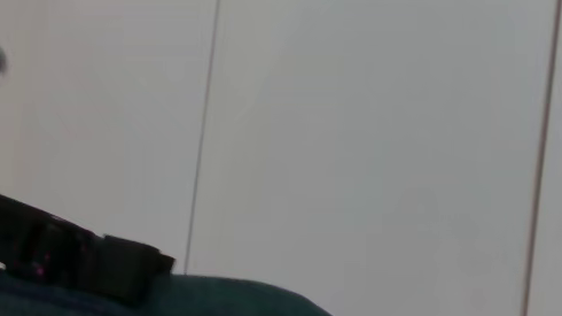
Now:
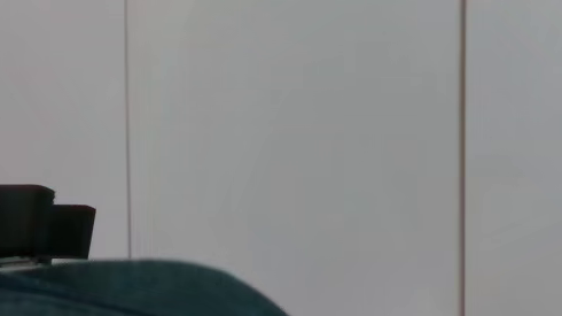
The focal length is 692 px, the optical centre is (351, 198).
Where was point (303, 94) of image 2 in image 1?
[380, 142]
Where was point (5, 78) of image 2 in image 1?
[90, 93]
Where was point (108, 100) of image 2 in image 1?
[187, 125]
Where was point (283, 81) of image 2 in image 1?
[362, 127]
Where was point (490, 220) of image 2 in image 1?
[559, 291]
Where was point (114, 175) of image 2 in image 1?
[182, 197]
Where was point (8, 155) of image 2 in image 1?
[82, 166]
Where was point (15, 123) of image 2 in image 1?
[93, 136]
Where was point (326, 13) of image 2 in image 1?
[413, 67]
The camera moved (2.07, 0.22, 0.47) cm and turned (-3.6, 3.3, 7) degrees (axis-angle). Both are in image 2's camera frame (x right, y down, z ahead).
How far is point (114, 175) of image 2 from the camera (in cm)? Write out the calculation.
Match in image 1: (182, 197)
Lens distortion: small
With the camera's turn undone = (182, 197) rotated by (3.6, -3.3, -7) degrees = (137, 177)
Shift in x = 137 − 114 = 23 px
Pixels from centre = 137 − 351 = -214 px
Depth = (focal length × move right − pixels from centre × move ahead) ÷ shift = (692 × 2.07 − (-214) × 0.47) ÷ 23 = (1432.44 − (-100.58)) ÷ 23 = 1533.02 ÷ 23 = 66.7 cm
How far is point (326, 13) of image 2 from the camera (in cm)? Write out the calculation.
Match in image 1: (413, 67)
Lens distortion: small
With the camera's turn undone = (413, 67) rotated by (3.6, -3.3, -7) degrees = (354, 18)
Shift in x = 354 − 326 = 28 px
Pixels from centre = 354 − 351 = 3 px
Depth = (focal length × move right − pixels from centre × move ahead) ÷ shift = (692 × 2.07 − 3 × 0.47) ÷ 28 = (1432.44 − 1.41) ÷ 28 = 1431.03 ÷ 28 = 51.1 cm
